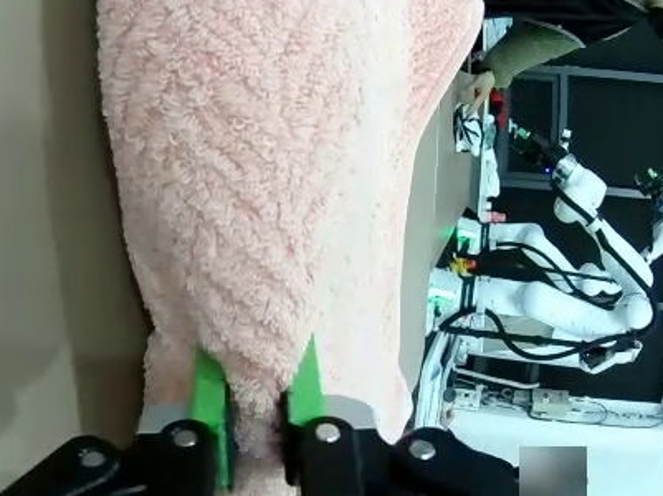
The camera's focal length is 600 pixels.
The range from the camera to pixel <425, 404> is 1.9 m.
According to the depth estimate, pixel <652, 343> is 4.4 m from the camera.
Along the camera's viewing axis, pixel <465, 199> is 2.4 m out.
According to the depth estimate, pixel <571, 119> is 4.2 m from the camera.
